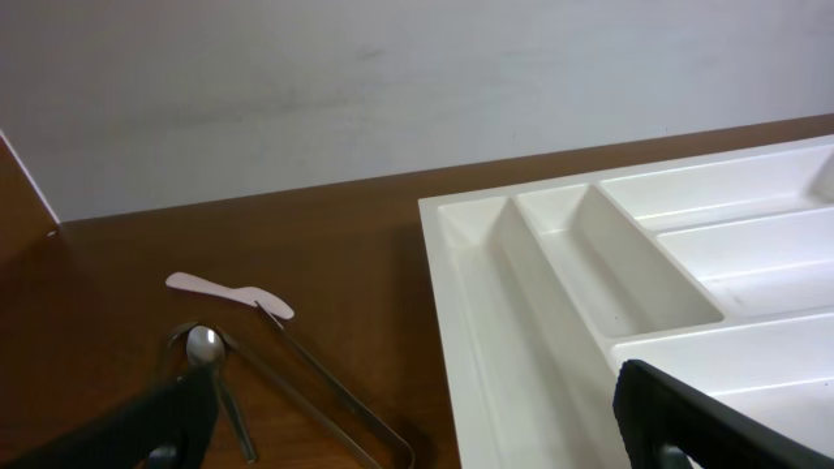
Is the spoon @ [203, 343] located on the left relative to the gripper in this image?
yes

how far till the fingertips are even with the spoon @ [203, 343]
It's 0.198 m.

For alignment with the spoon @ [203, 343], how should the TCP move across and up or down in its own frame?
Go 0.175 m left and 0.158 m down.

